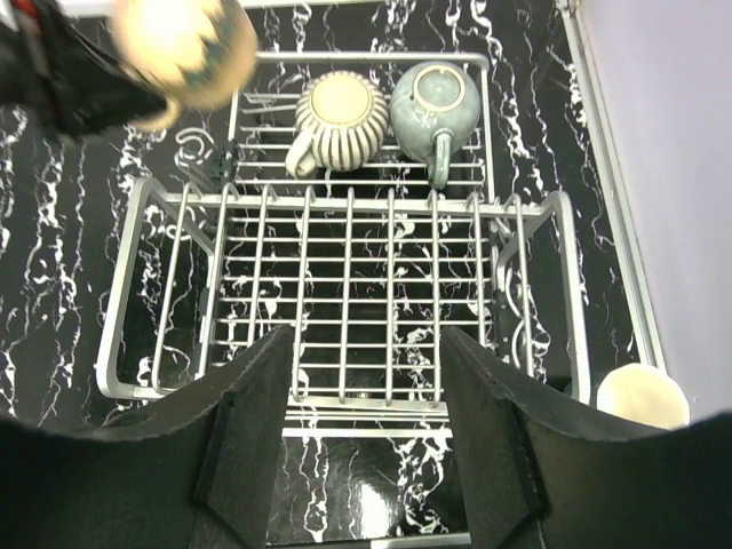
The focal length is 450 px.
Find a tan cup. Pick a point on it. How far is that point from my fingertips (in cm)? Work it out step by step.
Where the fingertips would meet: at (365, 337), depth ≈ 14.9 cm
Tan cup: at (638, 394), depth ≈ 39.8 cm
Ahead = object depth − fingertip depth = 39.8 − 14.9 = 24.9 cm
Right of the fingertips ≈ 24.3 cm
Down from the fingertips ≈ 8.4 cm
Total distance = √(ahead² + right² + down²) = √(24.9² + 24.3² + 8.4²) = 35.8 cm
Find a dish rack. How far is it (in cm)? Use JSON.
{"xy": [374, 262], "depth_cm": 54.1}
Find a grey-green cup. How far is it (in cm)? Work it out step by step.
Pixel: (436, 100)
Opposite edges: (409, 157), (456, 66)
Apparent span = √((456 − 409)² + (157 − 66)²) = 102 px
Physical span ≈ 10.3 cm
Depth = focal length × physical span / apparent span = 450 × 10.3 / 102 = 45.4 cm
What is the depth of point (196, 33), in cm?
32.6
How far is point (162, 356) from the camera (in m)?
0.513
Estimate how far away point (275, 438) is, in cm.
12.3
